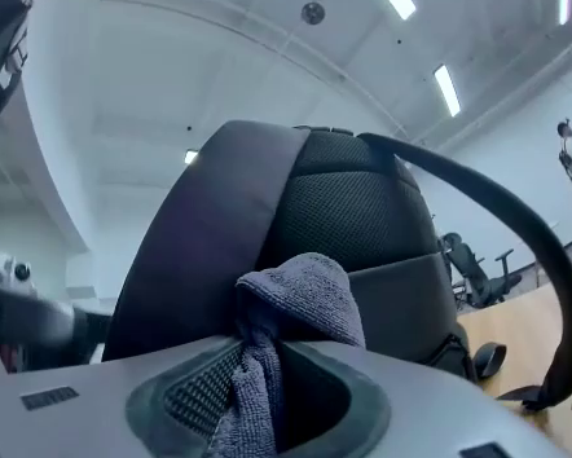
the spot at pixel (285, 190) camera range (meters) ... 0.16
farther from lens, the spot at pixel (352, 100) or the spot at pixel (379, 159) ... spot at pixel (352, 100)
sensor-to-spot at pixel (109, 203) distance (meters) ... 2.41
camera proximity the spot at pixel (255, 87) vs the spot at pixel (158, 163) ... spot at pixel (255, 87)
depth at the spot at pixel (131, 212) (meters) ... 2.63
